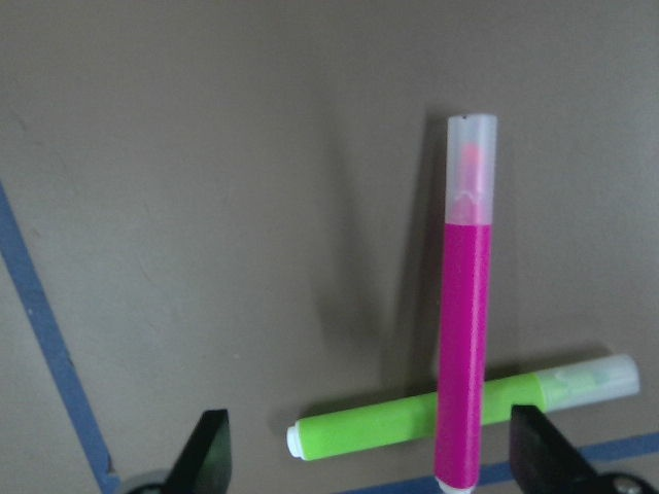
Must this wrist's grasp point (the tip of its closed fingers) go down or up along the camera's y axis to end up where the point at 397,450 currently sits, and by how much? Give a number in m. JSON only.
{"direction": "down", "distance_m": 0.027}

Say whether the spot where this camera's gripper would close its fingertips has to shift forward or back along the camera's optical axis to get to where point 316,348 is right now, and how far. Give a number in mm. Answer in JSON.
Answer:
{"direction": "forward", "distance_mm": 28}

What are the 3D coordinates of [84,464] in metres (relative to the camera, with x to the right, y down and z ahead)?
(-0.105, 0.093, 0.203)

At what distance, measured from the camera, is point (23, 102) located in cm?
16.4

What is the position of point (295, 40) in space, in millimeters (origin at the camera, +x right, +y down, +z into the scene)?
(-12, -68, 158)

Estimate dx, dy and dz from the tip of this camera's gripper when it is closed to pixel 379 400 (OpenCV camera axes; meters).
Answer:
(0.008, 0.005, 0.033)

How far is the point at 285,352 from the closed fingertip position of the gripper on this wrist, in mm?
44

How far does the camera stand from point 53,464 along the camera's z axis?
203 millimetres

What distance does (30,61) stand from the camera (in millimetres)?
160

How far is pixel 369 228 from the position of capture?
0.574 feet

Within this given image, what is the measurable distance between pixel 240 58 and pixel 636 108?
136 millimetres

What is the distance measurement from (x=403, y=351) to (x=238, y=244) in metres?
0.076

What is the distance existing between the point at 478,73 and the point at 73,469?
8.89 inches

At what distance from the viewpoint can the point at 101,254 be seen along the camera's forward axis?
178 mm

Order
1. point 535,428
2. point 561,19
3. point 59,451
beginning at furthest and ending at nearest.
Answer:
point 59,451
point 561,19
point 535,428

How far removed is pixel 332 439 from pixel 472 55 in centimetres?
14.7

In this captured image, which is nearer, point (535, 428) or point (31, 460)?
point (535, 428)

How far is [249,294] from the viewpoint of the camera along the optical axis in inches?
7.17

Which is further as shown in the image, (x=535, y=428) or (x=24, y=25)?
(x=24, y=25)

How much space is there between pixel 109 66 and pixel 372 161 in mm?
94

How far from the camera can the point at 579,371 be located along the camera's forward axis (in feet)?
0.586

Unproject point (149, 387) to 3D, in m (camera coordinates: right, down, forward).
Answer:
(-0.073, 0.057, 0.193)

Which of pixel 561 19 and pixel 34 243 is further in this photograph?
pixel 34 243

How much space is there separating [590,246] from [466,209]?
55mm

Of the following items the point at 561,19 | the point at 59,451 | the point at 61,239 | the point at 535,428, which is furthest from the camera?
the point at 59,451

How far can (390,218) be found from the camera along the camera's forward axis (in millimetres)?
174

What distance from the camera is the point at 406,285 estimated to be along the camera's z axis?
181mm
